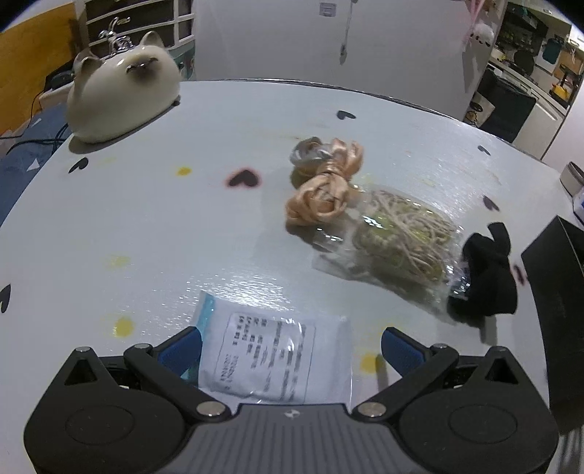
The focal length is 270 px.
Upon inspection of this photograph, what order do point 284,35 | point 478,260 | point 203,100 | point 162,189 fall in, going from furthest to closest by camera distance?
point 284,35 → point 203,100 → point 162,189 → point 478,260

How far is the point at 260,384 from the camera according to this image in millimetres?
146

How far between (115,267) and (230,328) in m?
0.104

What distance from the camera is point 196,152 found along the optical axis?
0.256 metres

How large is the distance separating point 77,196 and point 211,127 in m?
0.174

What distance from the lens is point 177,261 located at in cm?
18.4

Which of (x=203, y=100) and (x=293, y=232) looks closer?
(x=293, y=232)

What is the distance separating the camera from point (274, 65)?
0.818 m

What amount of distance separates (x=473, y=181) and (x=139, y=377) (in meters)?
0.388

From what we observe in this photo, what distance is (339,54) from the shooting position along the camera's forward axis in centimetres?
76.3

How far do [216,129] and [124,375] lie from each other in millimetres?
288

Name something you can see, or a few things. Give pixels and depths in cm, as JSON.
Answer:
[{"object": "white packet", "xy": [277, 359], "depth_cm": 15.5}]

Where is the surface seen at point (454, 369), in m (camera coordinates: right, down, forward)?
(0.056, 0.035, 0.077)

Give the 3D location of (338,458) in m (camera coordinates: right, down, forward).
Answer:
(0.010, 0.039, 0.045)

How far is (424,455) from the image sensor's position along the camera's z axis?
0.137ft

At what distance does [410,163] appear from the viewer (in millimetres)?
283

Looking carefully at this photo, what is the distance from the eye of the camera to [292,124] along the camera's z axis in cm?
30.1

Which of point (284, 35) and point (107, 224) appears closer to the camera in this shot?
point (107, 224)
